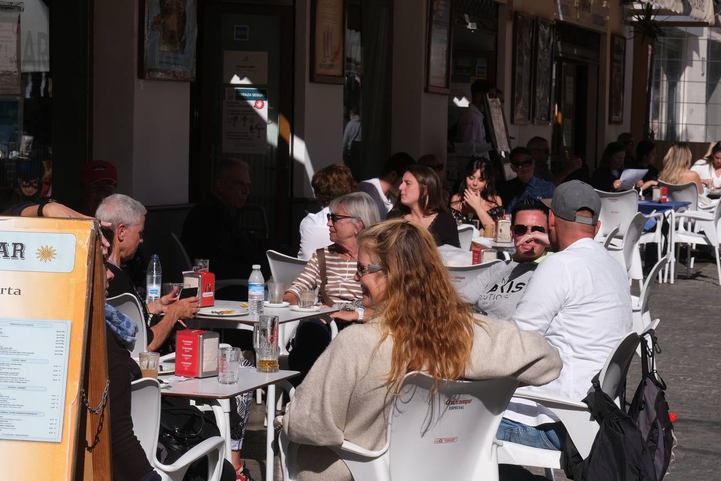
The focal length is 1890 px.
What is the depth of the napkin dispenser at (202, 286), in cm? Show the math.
Endpoints: (201, 271), (201, 307)
Real span ≈ 19.0 cm
Apparent span = 307 - 271 = 36 px
Depth = focal length * real span / apparent span = 1890 * 19.0 / 36 = 997.5 cm
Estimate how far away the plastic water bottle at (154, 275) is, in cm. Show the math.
Endpoints: (153, 254), (153, 300)
Real span ≈ 24.7 cm
Apparent span = 300 - 254 = 46 px
Depth = focal length * real span / apparent span = 1890 * 24.7 / 46 = 1014.8 cm
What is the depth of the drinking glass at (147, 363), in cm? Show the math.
Endpoints: (149, 352), (149, 377)
Real span ≈ 9.4 cm
Apparent span = 377 - 352 = 25 px
Depth = focal length * real span / apparent span = 1890 * 9.4 / 25 = 710.6 cm
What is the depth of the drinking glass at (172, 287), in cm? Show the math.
Endpoints: (161, 289), (183, 287)
Real span ≈ 10.9 cm
Apparent span = sqrt((183 - 161)^2 + (289 - 287)^2) = 22 px
Depth = focal length * real span / apparent span = 1890 * 10.9 / 22 = 936.4 cm
